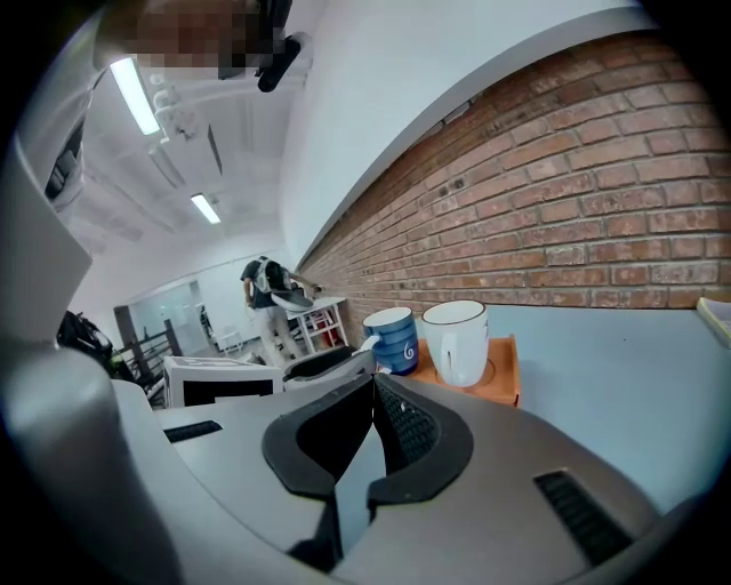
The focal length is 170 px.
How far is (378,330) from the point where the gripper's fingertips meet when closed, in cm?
12.2

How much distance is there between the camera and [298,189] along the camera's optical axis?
167.3 centimetres

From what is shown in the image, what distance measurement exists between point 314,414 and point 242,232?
4.517 m

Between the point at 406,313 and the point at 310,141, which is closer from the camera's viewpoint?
the point at 406,313

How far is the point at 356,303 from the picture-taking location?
1.536 metres

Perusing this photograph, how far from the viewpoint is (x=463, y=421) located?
55 mm

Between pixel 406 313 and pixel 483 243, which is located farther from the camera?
pixel 483 243

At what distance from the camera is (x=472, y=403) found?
6.6cm

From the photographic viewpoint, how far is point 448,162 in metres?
0.495

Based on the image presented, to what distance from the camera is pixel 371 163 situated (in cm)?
63.1

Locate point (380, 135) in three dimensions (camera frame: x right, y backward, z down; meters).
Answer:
(0.032, -0.528, -0.600)

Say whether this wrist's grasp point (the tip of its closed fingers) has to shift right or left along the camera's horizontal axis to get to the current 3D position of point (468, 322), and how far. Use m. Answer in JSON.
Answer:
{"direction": "right", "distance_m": 0.103}

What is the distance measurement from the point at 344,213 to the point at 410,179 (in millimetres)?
700

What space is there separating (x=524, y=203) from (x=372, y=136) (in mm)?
609

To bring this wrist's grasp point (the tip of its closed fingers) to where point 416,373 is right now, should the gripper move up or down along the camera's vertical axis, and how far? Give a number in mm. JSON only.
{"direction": "down", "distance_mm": 67}

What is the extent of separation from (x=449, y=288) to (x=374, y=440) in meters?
0.609

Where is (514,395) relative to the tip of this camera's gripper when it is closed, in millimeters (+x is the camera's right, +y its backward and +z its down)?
(155, -27, 56)

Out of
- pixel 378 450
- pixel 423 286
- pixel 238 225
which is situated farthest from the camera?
pixel 238 225

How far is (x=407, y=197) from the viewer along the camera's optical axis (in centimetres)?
70.7

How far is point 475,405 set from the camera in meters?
0.064

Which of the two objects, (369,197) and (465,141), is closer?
(465,141)

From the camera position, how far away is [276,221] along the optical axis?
357.5cm

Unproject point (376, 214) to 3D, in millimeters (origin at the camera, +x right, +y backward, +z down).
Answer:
(22, -927, -438)

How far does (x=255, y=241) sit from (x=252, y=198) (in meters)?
0.959

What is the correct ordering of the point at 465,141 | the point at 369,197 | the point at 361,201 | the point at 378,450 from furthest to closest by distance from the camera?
the point at 361,201 > the point at 369,197 > the point at 465,141 > the point at 378,450

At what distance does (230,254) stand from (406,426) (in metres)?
4.488

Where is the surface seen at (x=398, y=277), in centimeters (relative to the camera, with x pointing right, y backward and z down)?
(14.0, -93.6, -8.0)
